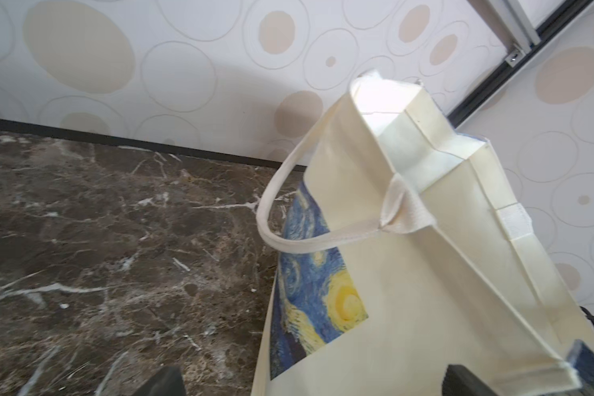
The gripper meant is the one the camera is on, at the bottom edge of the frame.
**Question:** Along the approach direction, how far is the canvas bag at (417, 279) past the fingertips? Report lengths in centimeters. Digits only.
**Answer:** 7.5

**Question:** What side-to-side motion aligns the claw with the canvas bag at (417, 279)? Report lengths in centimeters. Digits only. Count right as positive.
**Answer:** 6.7

